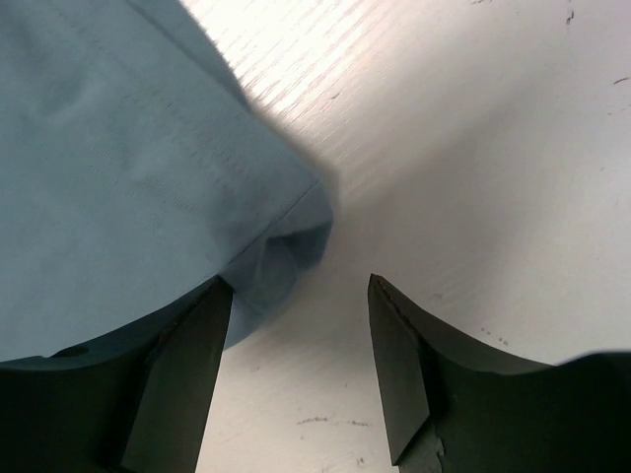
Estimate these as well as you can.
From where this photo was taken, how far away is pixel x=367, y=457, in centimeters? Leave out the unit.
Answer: 19.8
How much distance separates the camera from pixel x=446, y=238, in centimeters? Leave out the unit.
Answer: 15.0
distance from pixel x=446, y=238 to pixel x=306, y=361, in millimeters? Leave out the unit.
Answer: 83
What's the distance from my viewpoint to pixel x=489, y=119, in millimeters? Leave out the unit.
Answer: 133
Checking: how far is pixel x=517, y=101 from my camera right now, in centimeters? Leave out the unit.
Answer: 13.1
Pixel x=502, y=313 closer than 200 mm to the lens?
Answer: Yes.
